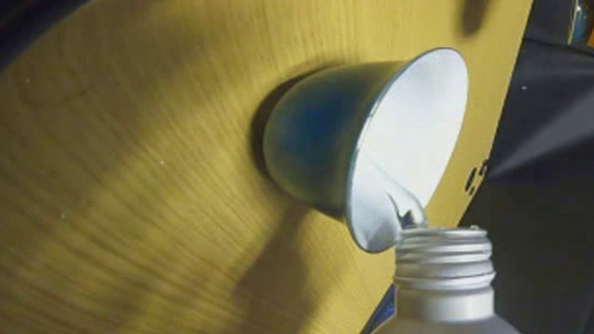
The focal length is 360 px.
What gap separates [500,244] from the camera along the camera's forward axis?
499mm

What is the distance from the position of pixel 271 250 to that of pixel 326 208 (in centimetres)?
7.1

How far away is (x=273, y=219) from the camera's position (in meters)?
0.178

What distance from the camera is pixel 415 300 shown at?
0.266 feet

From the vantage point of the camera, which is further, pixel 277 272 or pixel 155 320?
pixel 277 272

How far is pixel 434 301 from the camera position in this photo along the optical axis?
0.255 feet

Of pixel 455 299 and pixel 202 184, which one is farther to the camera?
pixel 202 184

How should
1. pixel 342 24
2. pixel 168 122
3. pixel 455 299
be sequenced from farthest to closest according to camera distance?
pixel 342 24, pixel 168 122, pixel 455 299

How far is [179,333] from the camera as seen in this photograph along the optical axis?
0.455ft

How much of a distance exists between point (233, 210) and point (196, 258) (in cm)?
2.8

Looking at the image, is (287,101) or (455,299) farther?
(287,101)

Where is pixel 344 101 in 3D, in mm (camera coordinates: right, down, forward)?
(14, -24, 112)

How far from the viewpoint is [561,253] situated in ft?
1.395

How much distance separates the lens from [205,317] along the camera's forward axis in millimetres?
152

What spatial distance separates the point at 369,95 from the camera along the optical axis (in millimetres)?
107

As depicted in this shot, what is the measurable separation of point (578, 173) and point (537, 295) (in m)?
0.252

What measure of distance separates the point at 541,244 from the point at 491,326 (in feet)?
1.728

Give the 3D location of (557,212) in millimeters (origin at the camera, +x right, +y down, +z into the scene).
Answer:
(423, 68, 451)

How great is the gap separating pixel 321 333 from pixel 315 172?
0.202 m

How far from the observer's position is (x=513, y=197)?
507 millimetres

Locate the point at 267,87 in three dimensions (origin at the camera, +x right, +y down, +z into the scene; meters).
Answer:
(-0.015, -0.038, 0.145)

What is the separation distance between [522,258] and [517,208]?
4.00 inches

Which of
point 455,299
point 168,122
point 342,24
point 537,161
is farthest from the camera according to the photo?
point 537,161
